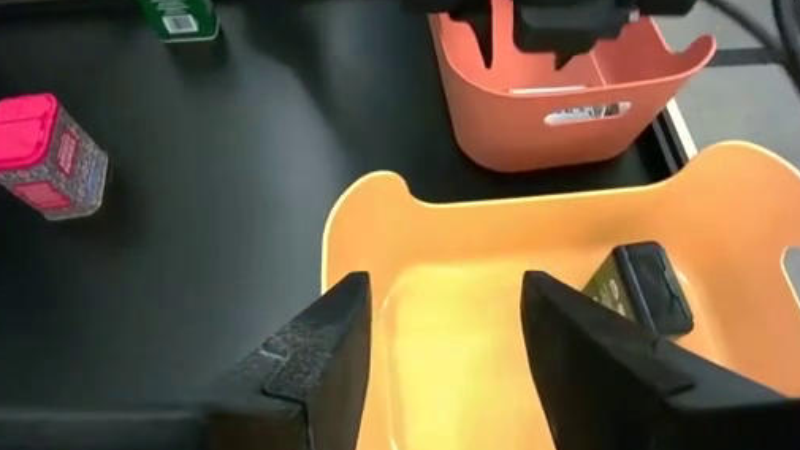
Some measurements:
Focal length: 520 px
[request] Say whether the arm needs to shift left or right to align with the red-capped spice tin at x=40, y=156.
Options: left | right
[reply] left
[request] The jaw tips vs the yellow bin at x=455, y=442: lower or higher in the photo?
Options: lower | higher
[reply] higher
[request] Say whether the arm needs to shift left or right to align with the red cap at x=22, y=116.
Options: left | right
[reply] left
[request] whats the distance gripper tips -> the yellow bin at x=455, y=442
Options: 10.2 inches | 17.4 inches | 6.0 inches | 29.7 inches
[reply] 10.2 inches
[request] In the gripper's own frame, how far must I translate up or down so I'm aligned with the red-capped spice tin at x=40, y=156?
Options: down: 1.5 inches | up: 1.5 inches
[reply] down: 1.5 inches
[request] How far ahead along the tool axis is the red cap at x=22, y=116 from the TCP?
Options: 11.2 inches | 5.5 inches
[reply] 11.2 inches
